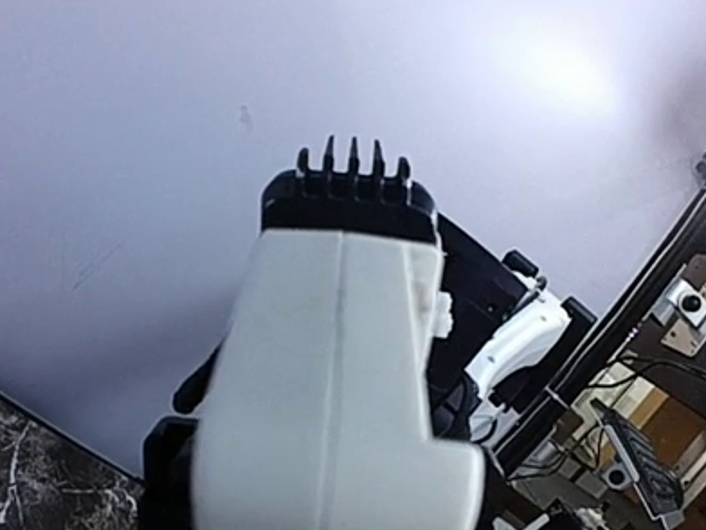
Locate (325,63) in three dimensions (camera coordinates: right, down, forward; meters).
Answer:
(-0.026, -0.208, 0.620)

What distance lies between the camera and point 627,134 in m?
0.69

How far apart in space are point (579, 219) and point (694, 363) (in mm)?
234

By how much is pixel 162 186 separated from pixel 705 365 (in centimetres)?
66.4

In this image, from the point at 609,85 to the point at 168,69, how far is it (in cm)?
49.5

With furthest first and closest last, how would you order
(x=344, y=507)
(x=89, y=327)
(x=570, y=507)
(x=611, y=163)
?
(x=570, y=507), (x=611, y=163), (x=89, y=327), (x=344, y=507)

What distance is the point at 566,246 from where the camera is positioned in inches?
28.14

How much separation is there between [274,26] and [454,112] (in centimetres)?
21.0

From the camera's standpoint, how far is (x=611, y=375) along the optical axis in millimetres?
771

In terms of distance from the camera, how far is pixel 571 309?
47.1 cm

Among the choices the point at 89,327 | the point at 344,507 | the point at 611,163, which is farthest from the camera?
the point at 611,163

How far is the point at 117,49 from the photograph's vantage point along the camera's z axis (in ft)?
1.90

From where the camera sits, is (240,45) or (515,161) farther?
(515,161)

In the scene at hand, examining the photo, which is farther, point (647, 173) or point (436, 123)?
point (647, 173)

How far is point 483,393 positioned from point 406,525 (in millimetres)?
325

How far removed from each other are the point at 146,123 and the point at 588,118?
49.1 cm

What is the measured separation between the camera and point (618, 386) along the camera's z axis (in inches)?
30.48

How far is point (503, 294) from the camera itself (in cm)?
22.4

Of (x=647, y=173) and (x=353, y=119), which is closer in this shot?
(x=353, y=119)

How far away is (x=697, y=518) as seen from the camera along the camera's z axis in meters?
5.14

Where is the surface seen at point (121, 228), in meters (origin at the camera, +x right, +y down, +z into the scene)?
(-0.244, -0.042, 0.623)

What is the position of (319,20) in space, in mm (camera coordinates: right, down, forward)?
(-30, -253, 608)

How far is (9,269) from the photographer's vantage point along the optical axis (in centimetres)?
60.9
